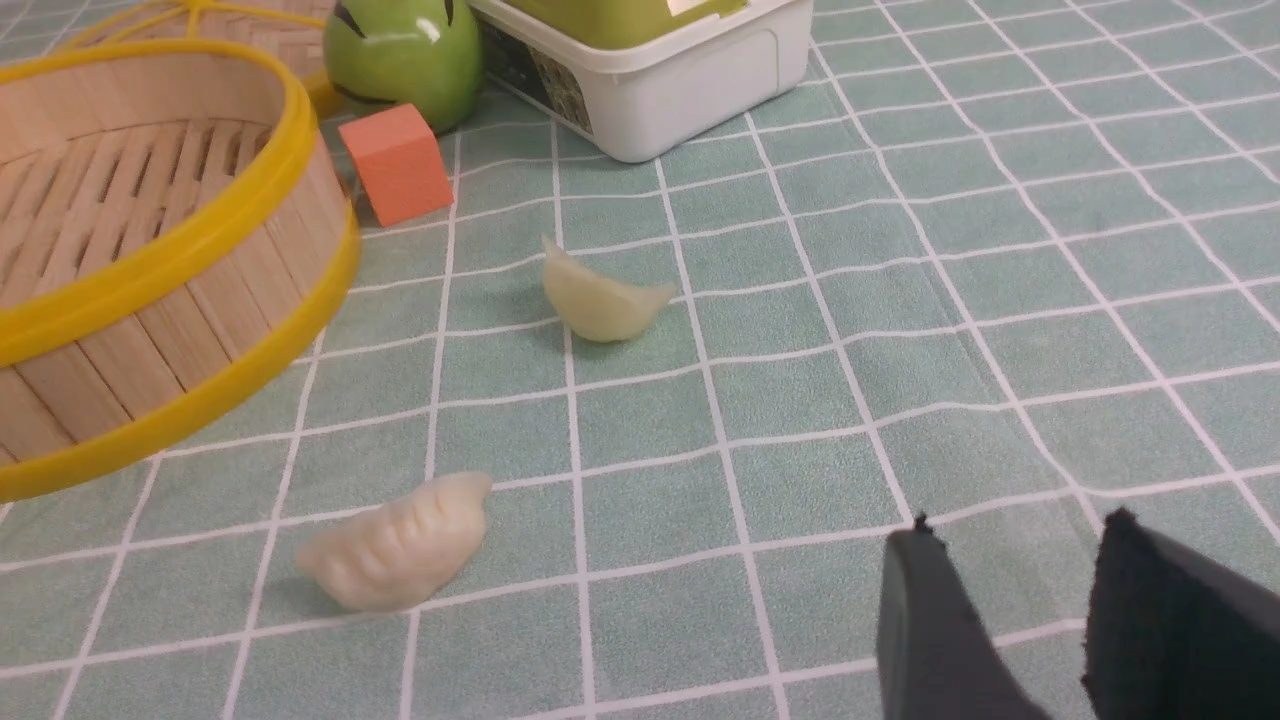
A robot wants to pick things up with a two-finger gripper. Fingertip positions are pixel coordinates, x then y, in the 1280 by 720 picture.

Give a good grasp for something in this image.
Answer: [[311, 503], [503, 605]]

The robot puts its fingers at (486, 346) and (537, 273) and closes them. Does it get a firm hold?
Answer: No

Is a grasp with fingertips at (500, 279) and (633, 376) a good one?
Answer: No

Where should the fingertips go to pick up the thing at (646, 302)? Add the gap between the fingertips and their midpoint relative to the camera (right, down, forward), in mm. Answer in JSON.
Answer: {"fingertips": [[519, 297], [682, 327]], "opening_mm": 67, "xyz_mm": [-23, -24, 335]}

